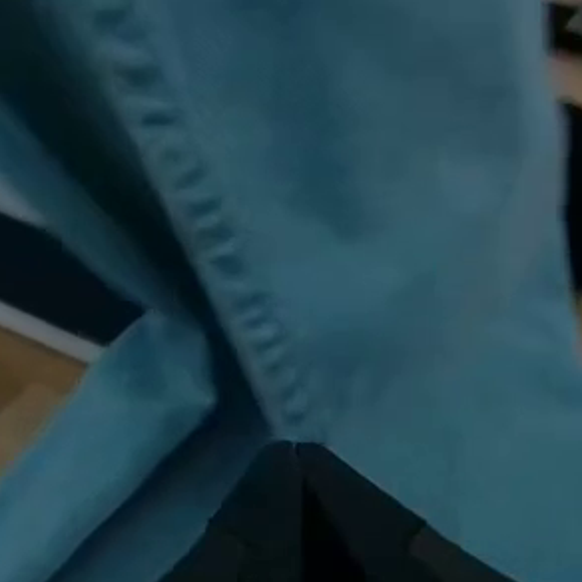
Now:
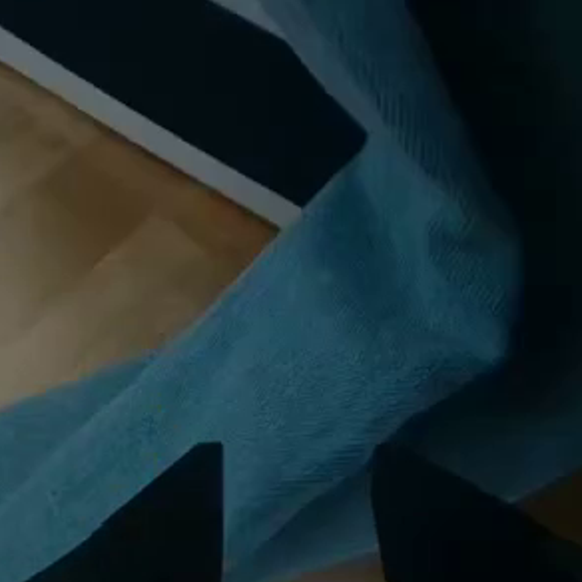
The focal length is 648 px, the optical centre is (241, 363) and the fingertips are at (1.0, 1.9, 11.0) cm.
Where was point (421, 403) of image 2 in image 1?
[168, 442]
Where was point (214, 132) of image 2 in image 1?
[67, 314]
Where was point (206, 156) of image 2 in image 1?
[65, 332]
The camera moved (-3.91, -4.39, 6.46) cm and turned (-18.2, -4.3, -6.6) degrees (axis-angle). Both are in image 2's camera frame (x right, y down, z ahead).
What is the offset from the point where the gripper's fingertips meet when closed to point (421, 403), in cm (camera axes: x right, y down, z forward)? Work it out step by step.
In image 1: (168, 442)
Lens distortion: small
With the camera's turn undone = (168, 442) rotated by (18.2, 4.3, 6.6) degrees = (220, 228)
Disparity in x = 220 - 421 = -201 px
Pixels from centre = 220 - 241 = -21 px
Depth = (focal length * move right - pixels from centre * move ahead) / disparity = (648 * (-3.91) - (-21) * 6.46) / (-201) = (-2533.68 - (-135.66)) / (-201) = -2398.02 / (-201) = 11.9 cm
Right of the camera = (x - centre x) * depth / focal length = (421 - 241) * 11.9 / 648 = 3.3 cm
Down from the camera = (y - centre y) * depth / focal length = (403 - 363) * 11.9 / 648 = 0.7 cm
From the fingertips = (right, down, depth) - fingertips = (3.3, 0.7, 11.9) - (1.0, 1.9, 11.0) = (2.3, -1.2, 0.9) cm
Between the fingers? maybe
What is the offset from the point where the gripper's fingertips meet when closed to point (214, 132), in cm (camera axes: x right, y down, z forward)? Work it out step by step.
In image 1: (67, 314)
Lens distortion: small
With the camera's turn undone = (67, 314) rotated by (18.2, 4.3, 6.6) degrees = (126, 79)
Disparity in x = 126 - 214 = -88 px
Pixels from centre = 126 - 241 = -115 px
Depth = (focal length * move right - pixels from centre * move ahead) / disparity = (648 * (-3.91) - (-115) * 6.46) / (-88) = (-2533.68 - (-742.9)) / (-88) = -1790.78 / (-88) = 20.3 cm
Right of the camera = (x - centre x) * depth / focal length = (214 - 241) * 20.3 / 648 = -0.8 cm
Down from the camera = (y - centre y) * depth / focal length = (132 - 363) * 20.3 / 648 = -7.2 cm
From the fingertips = (right, down, depth) - fingertips = (-0.8, -7.2, 20.3) - (1.0, 1.9, 11.0) = (-1.8, -9.1, 9.3) cm
Between the fingers? no
